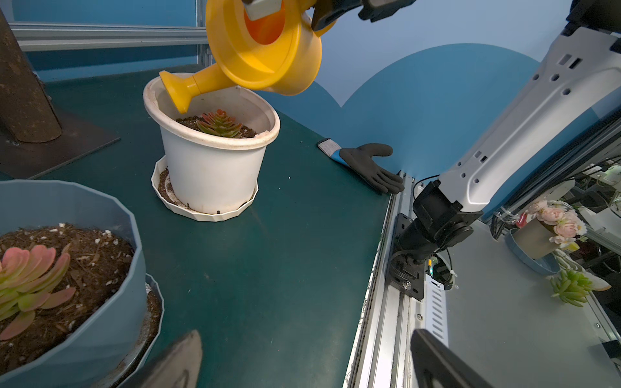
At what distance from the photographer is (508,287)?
19.19 inches

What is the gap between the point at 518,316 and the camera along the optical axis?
0.436 metres

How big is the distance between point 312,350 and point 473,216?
0.295 meters

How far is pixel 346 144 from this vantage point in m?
0.682

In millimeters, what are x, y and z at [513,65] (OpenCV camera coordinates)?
(439, -290, 462)

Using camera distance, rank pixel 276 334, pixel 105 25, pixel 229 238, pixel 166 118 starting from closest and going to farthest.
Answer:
pixel 166 118, pixel 276 334, pixel 229 238, pixel 105 25

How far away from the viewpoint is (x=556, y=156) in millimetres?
519

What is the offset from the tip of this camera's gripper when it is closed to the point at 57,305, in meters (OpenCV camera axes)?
(-0.173, 0.010, 0.055)

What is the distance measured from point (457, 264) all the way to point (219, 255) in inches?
19.20

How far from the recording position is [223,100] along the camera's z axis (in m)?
0.340

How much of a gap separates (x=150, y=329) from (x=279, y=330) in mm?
139

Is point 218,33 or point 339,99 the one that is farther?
point 339,99

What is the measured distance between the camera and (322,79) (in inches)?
23.66

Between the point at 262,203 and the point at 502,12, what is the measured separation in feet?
1.910

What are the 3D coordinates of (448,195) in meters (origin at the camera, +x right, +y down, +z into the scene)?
(0.216, -0.022, 0.330)

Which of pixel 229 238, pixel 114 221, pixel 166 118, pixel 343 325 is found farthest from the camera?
pixel 229 238

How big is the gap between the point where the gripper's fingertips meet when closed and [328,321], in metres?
0.227

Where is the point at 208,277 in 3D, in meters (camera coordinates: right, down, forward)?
(-0.127, 0.081, 0.283)

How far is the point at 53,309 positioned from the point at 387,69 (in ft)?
2.198

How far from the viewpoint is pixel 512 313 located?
436mm

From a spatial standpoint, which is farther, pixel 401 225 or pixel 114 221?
pixel 401 225

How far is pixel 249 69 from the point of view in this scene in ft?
0.682

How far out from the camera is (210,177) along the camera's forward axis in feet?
0.927

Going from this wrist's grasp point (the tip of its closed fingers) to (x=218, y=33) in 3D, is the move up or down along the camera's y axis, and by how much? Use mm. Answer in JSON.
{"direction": "up", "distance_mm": 204}

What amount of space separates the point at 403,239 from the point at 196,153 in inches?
14.67

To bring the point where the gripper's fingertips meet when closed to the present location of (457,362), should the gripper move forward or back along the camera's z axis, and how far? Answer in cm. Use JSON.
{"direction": "back", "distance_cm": 2.6}

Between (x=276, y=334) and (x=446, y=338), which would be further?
(x=446, y=338)
